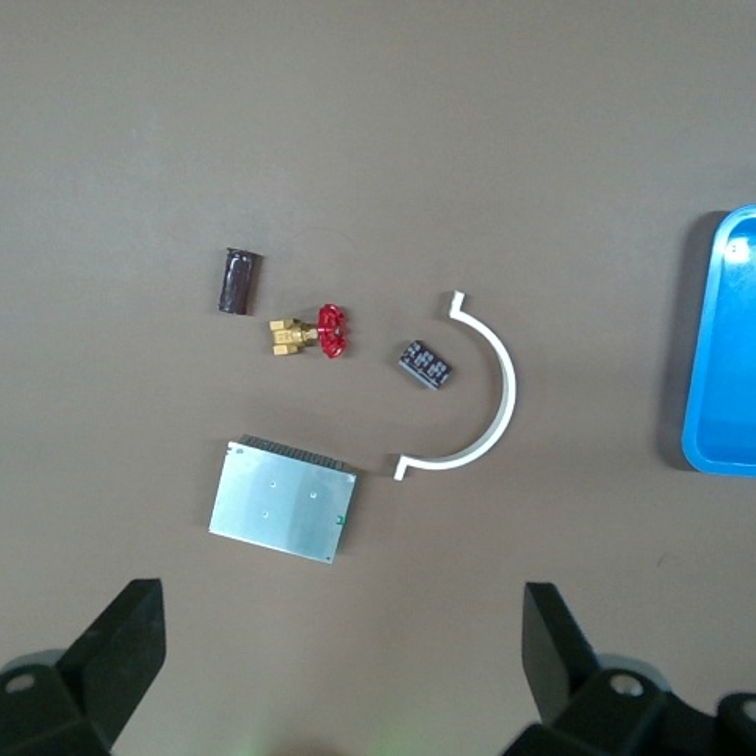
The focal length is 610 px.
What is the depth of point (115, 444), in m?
0.638
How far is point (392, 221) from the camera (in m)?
0.601
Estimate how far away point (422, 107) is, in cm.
58.3
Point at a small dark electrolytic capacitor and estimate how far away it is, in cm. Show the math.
Pixel: (241, 263)
Edges: (229, 313), (245, 250)
Apparent size = √((245 − 229)² + (313 − 250)²) = 65 px
Actual size ≈ 6.3 cm
Distance = focal length × actual size / apparent size = 610 × 6.3 / 65 = 59.1 cm
